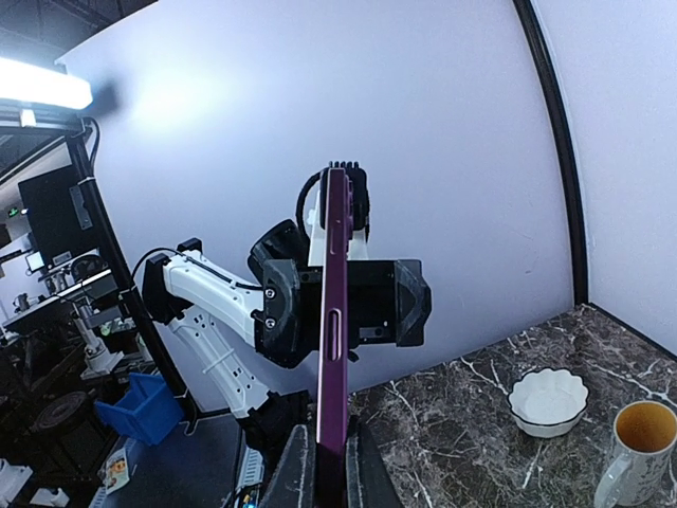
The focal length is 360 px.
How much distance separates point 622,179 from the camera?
535mm

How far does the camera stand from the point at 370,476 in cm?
6.6

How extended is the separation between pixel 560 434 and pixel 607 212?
47.0cm

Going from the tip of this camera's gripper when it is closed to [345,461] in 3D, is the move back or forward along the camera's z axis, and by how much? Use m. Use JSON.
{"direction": "back", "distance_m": 0.020}

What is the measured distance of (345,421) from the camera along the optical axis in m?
0.086

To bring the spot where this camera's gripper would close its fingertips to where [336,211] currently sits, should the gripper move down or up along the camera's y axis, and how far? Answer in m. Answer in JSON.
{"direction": "up", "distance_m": 0.069}

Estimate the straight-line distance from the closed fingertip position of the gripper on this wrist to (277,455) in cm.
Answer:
57.3

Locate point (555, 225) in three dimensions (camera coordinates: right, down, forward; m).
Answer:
(0.532, -0.068, 0.734)

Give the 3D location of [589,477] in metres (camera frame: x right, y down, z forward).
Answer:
(0.361, 0.308, 0.344)

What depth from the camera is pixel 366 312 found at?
289mm

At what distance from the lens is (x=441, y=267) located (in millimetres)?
742

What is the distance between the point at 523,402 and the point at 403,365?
31.5cm

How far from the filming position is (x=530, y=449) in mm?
442

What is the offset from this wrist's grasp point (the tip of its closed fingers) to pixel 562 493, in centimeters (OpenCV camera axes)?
(31.6, 27.1, 25.2)

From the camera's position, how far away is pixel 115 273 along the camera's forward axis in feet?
2.276

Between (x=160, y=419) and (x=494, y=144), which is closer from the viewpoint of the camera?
(x=494, y=144)

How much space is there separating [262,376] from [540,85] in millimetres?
918

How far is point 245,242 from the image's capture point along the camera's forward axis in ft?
2.336

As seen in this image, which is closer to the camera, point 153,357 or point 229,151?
point 229,151

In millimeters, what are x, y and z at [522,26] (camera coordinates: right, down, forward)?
(435, -512, 624)

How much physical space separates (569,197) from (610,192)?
0.126 metres

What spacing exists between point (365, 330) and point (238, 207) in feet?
1.582

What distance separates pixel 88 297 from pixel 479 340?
99.6cm

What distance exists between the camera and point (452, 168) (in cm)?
69.5
